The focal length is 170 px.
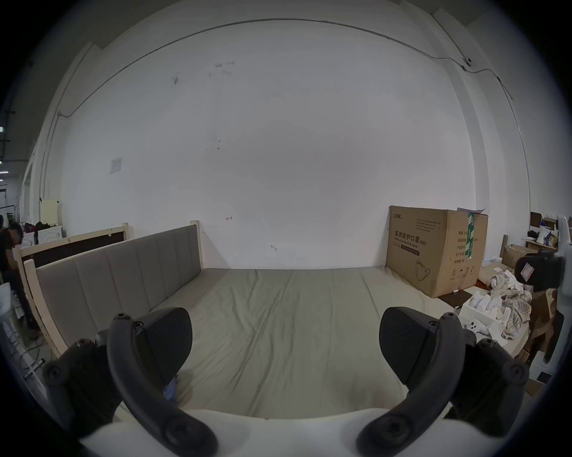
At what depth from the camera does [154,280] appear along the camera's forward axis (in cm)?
67.3

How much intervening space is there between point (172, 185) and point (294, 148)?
1.02 meters

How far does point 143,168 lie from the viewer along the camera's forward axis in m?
1.17

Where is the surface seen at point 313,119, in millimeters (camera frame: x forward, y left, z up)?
(1130, -207, 831)

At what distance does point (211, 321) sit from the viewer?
2.018 feet

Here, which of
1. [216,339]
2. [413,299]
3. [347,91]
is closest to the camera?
[216,339]

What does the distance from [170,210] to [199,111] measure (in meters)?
0.87

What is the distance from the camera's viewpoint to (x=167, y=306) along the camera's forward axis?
0.68 m

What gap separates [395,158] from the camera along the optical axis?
1157mm

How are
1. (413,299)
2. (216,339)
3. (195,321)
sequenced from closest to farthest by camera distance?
(216,339) → (195,321) → (413,299)

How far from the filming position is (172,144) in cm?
114.7

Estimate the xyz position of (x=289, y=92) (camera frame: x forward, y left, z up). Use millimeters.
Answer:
(1099, -30, 1088)

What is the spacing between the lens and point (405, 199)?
120.2 centimetres

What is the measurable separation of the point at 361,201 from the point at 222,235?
42.28 inches

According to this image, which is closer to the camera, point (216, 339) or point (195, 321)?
point (216, 339)

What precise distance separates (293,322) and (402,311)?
675 millimetres

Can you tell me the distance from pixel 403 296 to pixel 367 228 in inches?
23.99

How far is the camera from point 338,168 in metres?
1.18

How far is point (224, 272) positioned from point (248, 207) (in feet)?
1.67

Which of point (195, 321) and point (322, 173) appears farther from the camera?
point (322, 173)

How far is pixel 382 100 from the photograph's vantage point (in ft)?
3.56

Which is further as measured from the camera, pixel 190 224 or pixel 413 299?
pixel 190 224

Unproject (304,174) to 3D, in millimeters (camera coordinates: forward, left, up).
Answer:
(1189, -134, 387)
